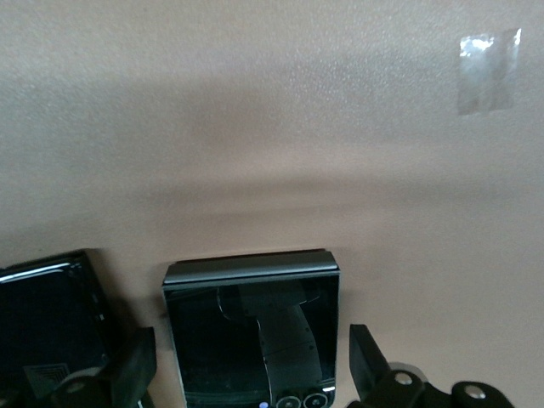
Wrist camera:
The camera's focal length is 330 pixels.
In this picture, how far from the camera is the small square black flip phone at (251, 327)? The small square black flip phone at (251, 327) appears at a camera distance of 13.9 centimeters.
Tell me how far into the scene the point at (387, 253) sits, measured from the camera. Measured from the camera, the point at (387, 253) is 15.0 centimeters away.
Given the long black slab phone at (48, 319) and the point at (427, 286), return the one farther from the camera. From the camera's viewpoint, the farther of the long black slab phone at (48, 319) and the point at (427, 286) is the point at (427, 286).
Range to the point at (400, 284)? The point at (400, 284) sits 15.6 centimeters from the camera.
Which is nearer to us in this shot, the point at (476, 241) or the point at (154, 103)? Out of the point at (476, 241) and the point at (154, 103), closest to the camera is the point at (154, 103).
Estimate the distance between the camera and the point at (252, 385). Judging by eye, the point at (252, 385) is 14.9 centimeters from the camera.
